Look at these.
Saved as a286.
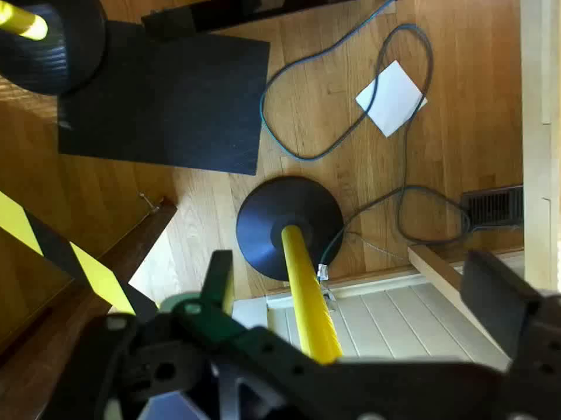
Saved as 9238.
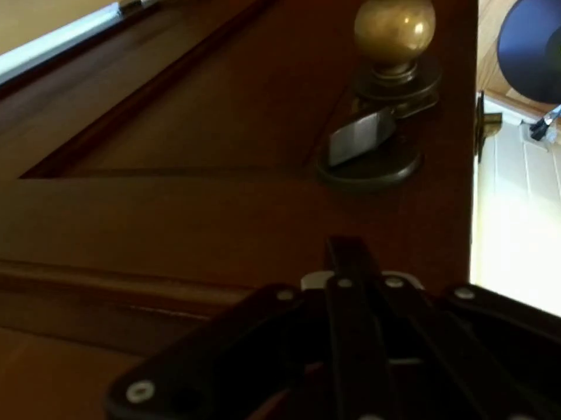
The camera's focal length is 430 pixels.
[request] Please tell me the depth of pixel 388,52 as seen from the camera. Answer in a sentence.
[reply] I'd estimate 0.9 ft.
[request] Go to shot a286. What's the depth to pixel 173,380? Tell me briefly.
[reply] Roughly 0.4 ft from the viewpoint.
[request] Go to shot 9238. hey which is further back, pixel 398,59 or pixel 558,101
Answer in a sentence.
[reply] Pixel 558,101, it's more distant.
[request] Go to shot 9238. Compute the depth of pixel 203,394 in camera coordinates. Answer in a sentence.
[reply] That's 0.3 ft.
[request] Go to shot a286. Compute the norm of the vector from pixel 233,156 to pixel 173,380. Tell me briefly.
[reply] ~3.7 ft
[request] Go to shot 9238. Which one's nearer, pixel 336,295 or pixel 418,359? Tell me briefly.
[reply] Going with pixel 418,359.
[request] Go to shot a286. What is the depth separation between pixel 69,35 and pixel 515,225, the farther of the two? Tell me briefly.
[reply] About 0.8 ft.
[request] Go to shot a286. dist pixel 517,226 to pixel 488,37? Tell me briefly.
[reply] Somewhere around 1.8 ft.
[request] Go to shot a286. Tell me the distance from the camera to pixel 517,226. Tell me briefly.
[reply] Depth: 4.3 ft.
